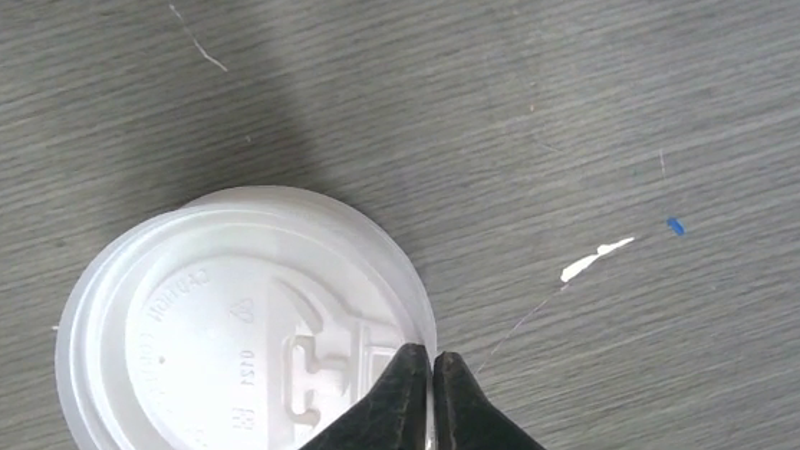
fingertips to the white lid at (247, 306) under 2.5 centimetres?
no
